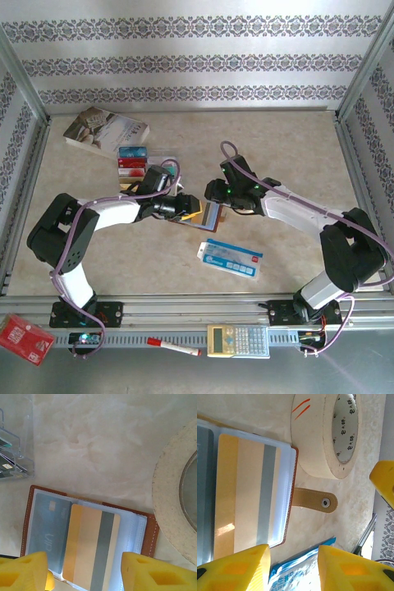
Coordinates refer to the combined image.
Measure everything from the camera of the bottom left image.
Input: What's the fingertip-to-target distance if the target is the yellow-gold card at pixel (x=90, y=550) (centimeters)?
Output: Around 8.9 cm.
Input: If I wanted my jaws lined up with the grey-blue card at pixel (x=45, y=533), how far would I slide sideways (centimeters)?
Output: Left 4.6 cm.
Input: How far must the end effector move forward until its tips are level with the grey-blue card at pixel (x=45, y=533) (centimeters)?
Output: Around 10.0 cm.
